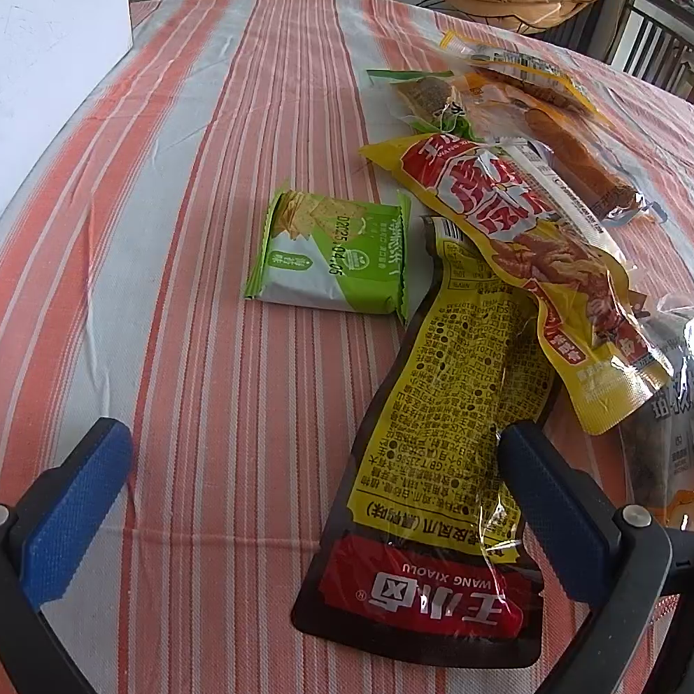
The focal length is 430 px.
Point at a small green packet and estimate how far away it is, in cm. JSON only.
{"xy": [328, 252], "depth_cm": 14.8}
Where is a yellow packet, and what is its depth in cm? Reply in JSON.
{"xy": [522, 230], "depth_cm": 14.3}
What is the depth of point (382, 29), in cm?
33.6
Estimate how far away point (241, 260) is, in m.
0.155
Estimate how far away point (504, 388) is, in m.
0.118
